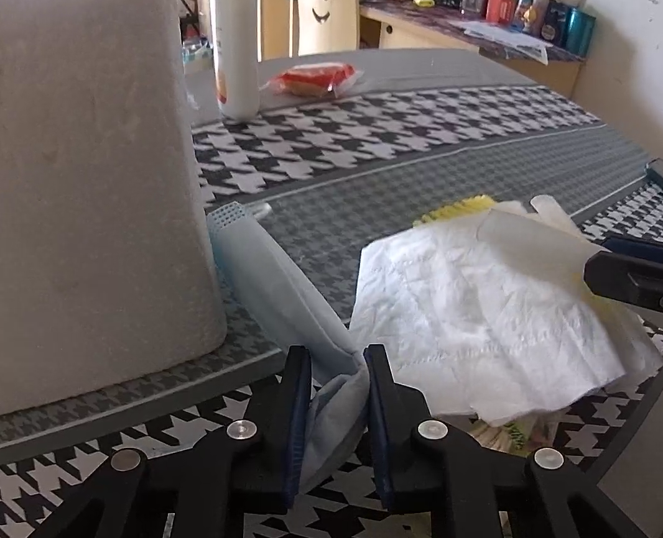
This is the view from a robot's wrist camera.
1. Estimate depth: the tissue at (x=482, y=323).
12.6 centimeters
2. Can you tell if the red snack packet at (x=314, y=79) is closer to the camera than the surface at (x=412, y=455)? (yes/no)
no
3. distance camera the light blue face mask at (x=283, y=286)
12.8 centimeters
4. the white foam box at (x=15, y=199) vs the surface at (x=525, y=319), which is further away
the surface at (x=525, y=319)
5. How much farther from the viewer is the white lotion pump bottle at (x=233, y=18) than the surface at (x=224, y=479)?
18.9 centimeters
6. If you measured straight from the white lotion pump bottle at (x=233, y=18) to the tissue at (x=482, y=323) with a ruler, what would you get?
28.6 centimeters
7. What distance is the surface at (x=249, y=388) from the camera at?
15.3 centimeters
